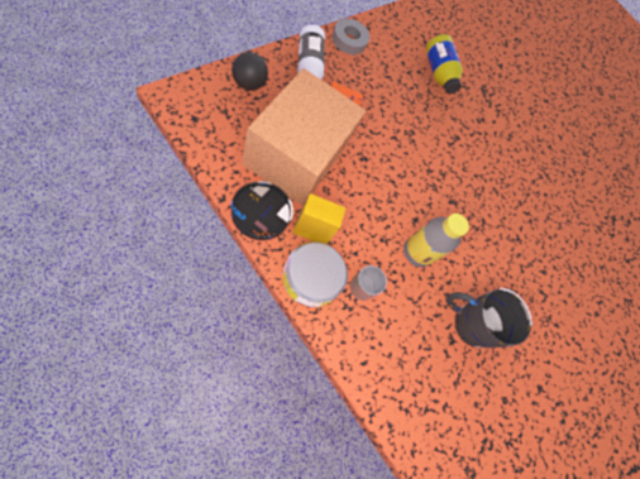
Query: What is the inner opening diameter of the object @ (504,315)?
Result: 3 inches.
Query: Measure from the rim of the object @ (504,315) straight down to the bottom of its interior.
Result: 3 inches.
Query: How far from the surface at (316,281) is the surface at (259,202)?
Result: 6 inches.
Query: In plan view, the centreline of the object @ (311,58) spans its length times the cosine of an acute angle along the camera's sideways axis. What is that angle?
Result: 89 degrees.
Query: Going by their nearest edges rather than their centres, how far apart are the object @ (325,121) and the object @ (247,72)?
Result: 2 inches.
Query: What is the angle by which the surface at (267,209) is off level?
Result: 0 degrees.
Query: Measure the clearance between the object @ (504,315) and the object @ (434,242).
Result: 2 inches.
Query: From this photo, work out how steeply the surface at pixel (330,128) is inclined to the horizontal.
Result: 0 degrees.
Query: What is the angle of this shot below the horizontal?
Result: 64 degrees.
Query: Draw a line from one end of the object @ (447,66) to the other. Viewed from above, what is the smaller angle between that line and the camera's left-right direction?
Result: 80 degrees.
